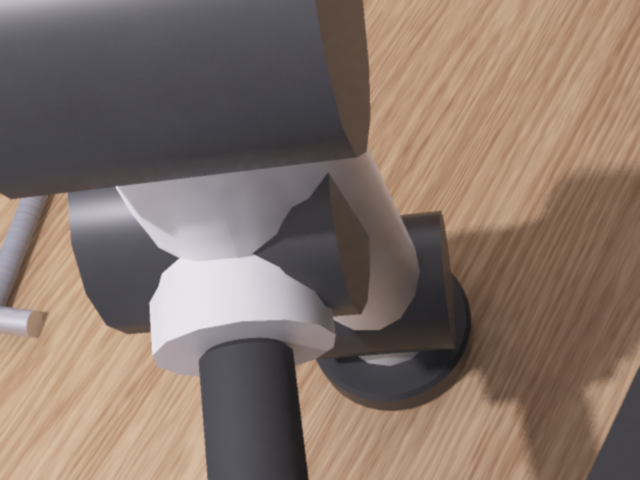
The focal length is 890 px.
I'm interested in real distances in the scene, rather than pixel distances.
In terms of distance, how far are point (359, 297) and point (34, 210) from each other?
1.989 ft

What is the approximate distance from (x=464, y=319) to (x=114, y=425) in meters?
0.33

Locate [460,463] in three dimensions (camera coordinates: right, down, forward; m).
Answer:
(0.115, 0.183, 0.729)

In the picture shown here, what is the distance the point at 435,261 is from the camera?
645 millimetres

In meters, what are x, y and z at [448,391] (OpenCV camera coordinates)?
(0.110, 0.130, 0.759)

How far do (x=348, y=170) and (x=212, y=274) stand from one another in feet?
0.25

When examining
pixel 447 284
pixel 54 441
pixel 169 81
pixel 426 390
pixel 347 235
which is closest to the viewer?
pixel 169 81

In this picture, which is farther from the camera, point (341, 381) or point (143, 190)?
point (341, 381)

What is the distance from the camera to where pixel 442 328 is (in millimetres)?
655

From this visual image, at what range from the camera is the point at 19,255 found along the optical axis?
90.8 centimetres

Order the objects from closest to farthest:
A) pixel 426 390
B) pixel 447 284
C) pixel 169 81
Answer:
pixel 169 81 → pixel 447 284 → pixel 426 390

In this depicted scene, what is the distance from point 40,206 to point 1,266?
7.9cm

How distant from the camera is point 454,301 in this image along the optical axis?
759 mm

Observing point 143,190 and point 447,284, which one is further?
point 447,284

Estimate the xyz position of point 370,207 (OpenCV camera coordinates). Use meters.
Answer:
(0.025, -0.016, 0.447)

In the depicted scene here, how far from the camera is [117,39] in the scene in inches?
9.37

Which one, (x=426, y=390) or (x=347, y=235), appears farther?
(x=426, y=390)

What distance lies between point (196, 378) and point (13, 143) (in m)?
0.58

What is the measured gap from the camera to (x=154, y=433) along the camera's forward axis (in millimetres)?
801

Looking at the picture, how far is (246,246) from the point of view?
369mm

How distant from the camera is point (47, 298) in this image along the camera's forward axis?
89.6 cm

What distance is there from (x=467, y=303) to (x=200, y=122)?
54.0cm

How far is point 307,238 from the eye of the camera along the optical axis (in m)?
0.37
